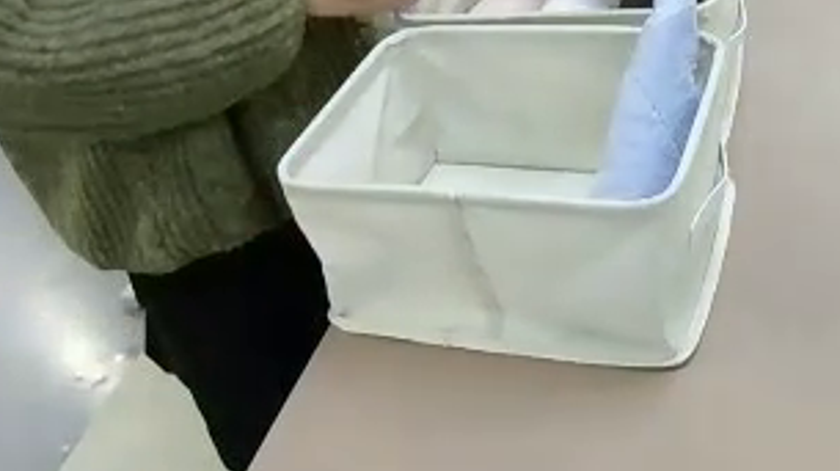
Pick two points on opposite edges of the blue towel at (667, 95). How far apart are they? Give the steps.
True size ≈ 5.3 cm
Edges: (624, 83), (698, 105)
Size in pixels = √((698 - 624)² + (105 - 83)²) = 77 px
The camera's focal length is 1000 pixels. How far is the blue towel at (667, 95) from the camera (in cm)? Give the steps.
Distance = focal length × true size / size in pixels = 1000 × 5.3 / 77 = 68.8 cm
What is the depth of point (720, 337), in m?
0.688
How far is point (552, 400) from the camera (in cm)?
66.3
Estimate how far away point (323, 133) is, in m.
0.722
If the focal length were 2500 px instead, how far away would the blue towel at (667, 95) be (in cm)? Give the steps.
Distance = focal length × true size / size in pixels = 2500 × 5.3 / 77 = 172.1 cm
